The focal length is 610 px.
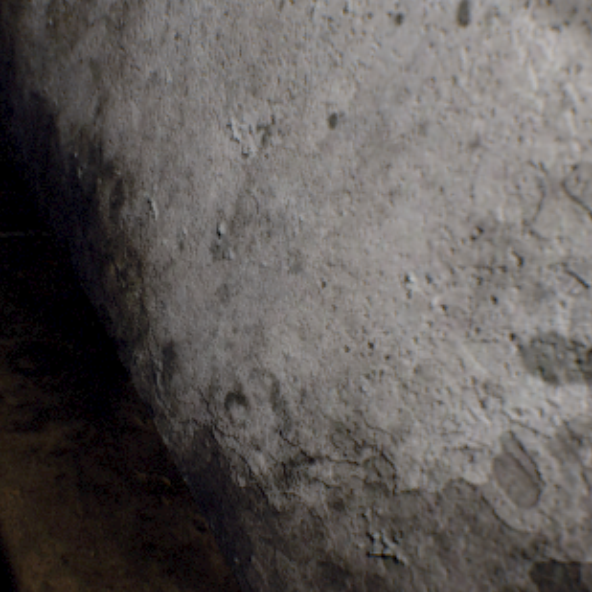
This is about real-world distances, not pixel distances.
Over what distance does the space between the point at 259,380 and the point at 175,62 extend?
1.93ft

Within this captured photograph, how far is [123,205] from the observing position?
1.27 metres

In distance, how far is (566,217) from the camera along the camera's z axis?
0.67 metres

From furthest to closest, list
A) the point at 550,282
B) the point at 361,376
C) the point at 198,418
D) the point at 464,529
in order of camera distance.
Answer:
the point at 198,418
the point at 361,376
the point at 464,529
the point at 550,282

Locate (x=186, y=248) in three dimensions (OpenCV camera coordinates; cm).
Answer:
(-21, -9, 112)

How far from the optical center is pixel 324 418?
92 cm

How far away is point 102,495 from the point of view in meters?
1.09

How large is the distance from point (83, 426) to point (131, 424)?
105 millimetres

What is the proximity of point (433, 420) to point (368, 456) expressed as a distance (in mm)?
122

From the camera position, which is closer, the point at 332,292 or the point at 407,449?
the point at 407,449

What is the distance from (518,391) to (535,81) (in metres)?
0.32

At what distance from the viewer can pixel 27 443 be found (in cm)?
108

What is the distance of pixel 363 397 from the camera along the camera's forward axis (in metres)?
0.87

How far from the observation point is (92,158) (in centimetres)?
135

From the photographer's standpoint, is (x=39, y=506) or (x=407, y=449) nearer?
(x=407, y=449)

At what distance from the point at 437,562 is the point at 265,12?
794 millimetres

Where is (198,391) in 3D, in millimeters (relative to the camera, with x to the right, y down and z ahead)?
(-189, 183, 1142)

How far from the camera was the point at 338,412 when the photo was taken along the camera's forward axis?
2.97 feet

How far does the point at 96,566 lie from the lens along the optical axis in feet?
3.25

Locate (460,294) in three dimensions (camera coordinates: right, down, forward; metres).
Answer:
(0.18, 0.00, 0.76)

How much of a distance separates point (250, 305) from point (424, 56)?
446mm

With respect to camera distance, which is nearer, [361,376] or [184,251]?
[361,376]

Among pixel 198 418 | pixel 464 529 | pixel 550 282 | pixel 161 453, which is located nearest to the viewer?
pixel 550 282
